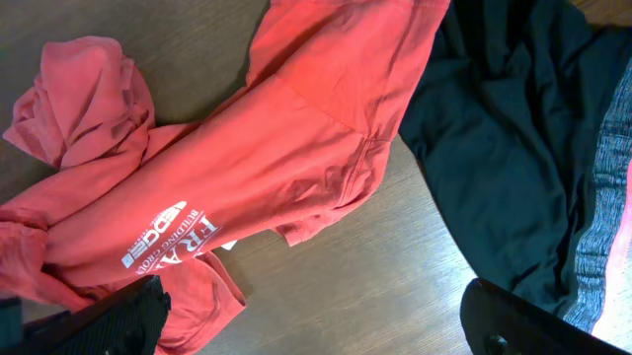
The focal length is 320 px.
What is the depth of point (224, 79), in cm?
35.9
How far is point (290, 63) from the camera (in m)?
0.327
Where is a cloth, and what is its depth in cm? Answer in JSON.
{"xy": [275, 168], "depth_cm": 34.2}
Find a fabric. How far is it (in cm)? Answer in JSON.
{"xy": [613, 158], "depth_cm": 33.7}
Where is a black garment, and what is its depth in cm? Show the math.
Position in the image: (499, 129)
Opposite edges: (403, 122), (593, 165)
Apparent span = sqrt((593 - 403)**2 + (165 - 122)**2) = 195 px
Actual span ~ 19.4 cm
Depth = focal length * actual span / apparent span = 320 * 19.4 / 195 = 31.8 cm
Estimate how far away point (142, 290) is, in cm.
8.3
